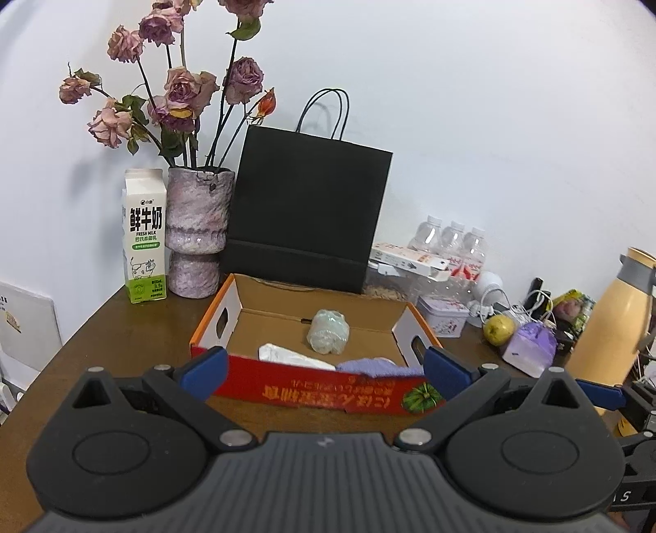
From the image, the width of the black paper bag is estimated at 0.251 m.
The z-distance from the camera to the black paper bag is 0.505 m.
